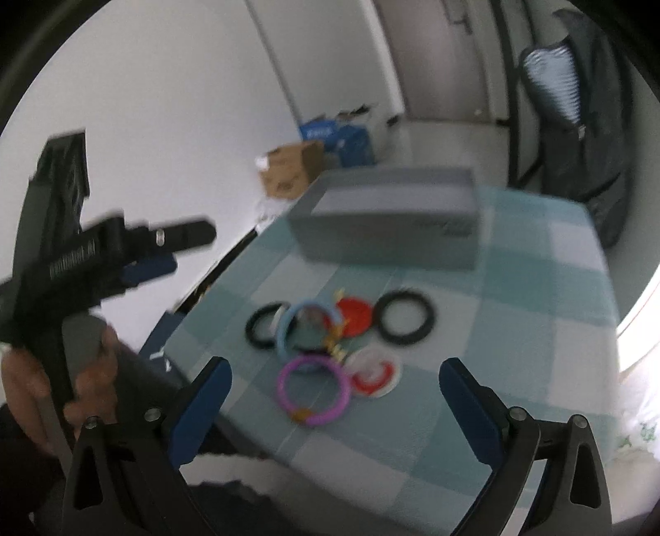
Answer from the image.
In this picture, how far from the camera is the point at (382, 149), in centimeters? The point at (382, 149) sits 140.1 cm from the camera.
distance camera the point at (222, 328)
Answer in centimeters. From where the picture was taken, the point at (222, 328) is about 25.0 cm away.
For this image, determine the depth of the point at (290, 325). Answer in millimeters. In camera coordinates, the point at (290, 325) has a depth of 229 mm.
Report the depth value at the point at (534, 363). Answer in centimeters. From where the picture was taken, the point at (534, 363) is about 13.6 cm away.
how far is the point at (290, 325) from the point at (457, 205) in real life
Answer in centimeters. The distance from the point at (457, 205) to the point at (290, 325) is 21.4 cm.
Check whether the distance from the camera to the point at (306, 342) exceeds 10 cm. Yep
